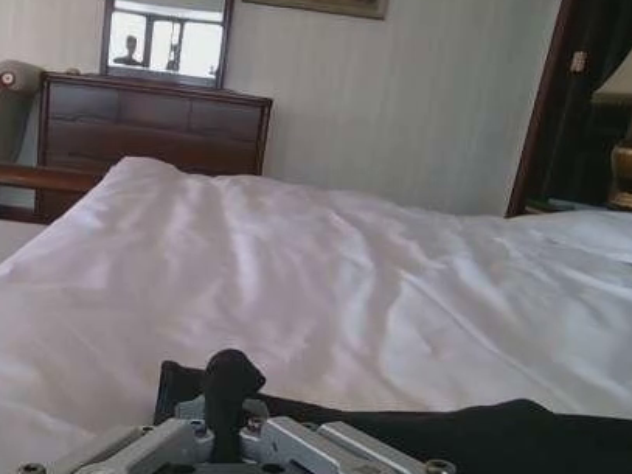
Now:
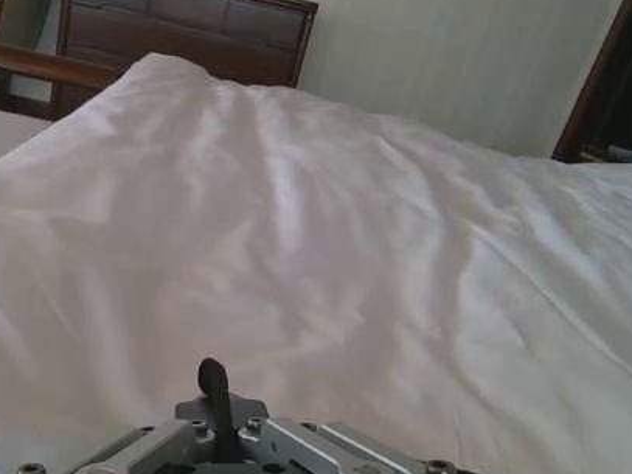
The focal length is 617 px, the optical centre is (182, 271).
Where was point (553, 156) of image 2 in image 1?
[507, 213]
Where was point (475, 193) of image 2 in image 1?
[412, 248]
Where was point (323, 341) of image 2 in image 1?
[275, 359]
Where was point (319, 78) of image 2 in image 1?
[281, 164]
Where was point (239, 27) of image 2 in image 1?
[203, 125]
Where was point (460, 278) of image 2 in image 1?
[388, 312]
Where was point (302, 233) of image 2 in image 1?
[260, 289]
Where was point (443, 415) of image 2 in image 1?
[362, 398]
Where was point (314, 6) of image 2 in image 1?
[269, 102]
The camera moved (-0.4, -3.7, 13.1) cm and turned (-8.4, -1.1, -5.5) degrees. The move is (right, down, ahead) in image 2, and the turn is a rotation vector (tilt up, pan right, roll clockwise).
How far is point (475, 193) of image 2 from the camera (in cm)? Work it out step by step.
Same point in image 1: (412, 248)
Lens distortion: small
With the camera's turn undone = (412, 248) rotated by (8.4, 1.1, 5.5) degrees = (434, 179)
Parallax in x = 434 − 475 = -41 px
Pixels from centre = 434 − 182 = 252 px
Depth = (focal length × move right − pixels from centre × move ahead) / parallax = (617 × (-0.4) − 252 × 13.1) / (-41) = (-246.8 − 3301.2) / (-41) = -3548 / (-41) = 86.5 cm
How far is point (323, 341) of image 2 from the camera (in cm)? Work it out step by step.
Same point in image 1: (275, 359)
Lens distortion: small
With the camera's turn undone = (275, 359) rotated by (8.4, 1.1, 5.5) degrees = (282, 277)
Parallax in y = 277 − 341 = -64 px
Pixels from centre = 277 − 271 = 6 px
Depth = (focal length × move down − pixels from centre × move ahead) / parallax = (617 × (-3.7) − 6 × 13.1) / (-64) = (-2282.9 − 78.6) / (-64) = -2361.5 / (-64) = 36.9 cm
